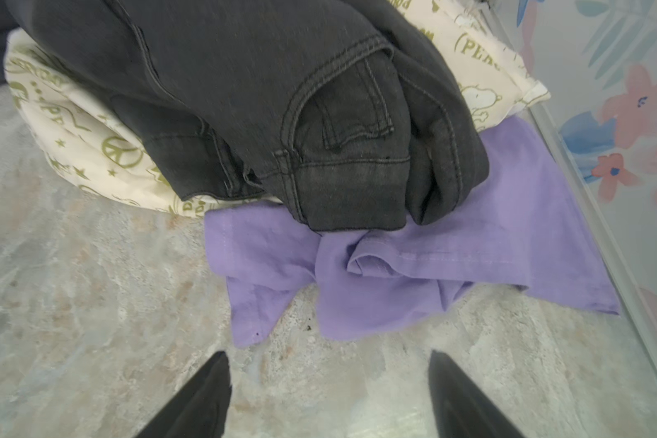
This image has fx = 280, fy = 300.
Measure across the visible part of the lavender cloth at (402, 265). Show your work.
Physical size ≈ 32.4 cm
Edges: (231, 319), (579, 210)
Size in pixels = √((579 − 231)² + (319 − 210)²) = 365 px
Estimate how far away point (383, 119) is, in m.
0.188
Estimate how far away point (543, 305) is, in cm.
23.8
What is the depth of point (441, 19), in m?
0.233
